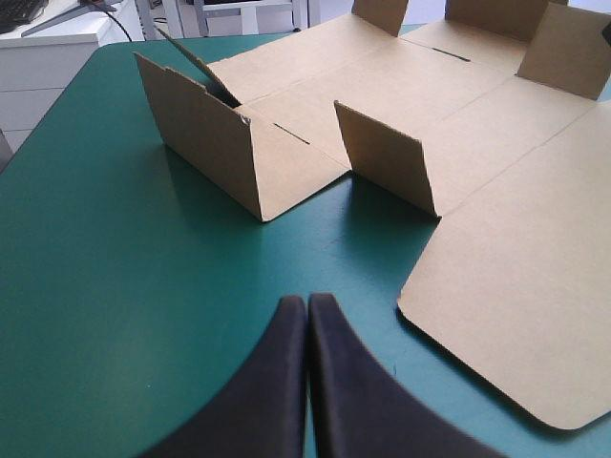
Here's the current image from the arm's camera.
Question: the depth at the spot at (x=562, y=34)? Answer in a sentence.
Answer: The range from the camera to the spot at (x=562, y=34) is 495mm.

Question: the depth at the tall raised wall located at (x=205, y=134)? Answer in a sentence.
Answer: The range from the camera to the tall raised wall located at (x=205, y=134) is 377mm.

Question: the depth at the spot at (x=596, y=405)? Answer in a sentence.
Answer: The range from the camera to the spot at (x=596, y=405) is 255mm.

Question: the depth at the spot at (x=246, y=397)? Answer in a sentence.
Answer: The range from the camera to the spot at (x=246, y=397) is 73mm.

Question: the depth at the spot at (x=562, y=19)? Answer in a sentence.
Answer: The range from the camera to the spot at (x=562, y=19) is 489mm.

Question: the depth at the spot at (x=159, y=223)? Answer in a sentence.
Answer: The range from the camera to the spot at (x=159, y=223) is 383mm.

